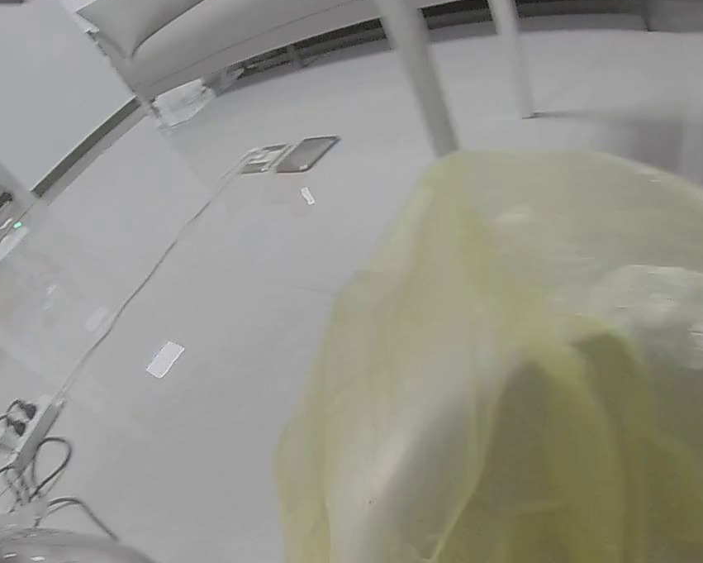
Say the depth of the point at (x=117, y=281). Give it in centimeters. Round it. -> It's 102 centimeters away.
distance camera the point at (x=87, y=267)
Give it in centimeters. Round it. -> It's roughly 122 centimeters from the lens.
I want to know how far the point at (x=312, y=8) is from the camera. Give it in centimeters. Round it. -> 142 centimeters or so.
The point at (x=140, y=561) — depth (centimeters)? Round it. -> It's about 18 centimeters away.
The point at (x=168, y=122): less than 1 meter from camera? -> no
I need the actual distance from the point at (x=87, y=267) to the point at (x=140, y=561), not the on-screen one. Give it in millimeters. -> That's roughly 1263 millimeters.
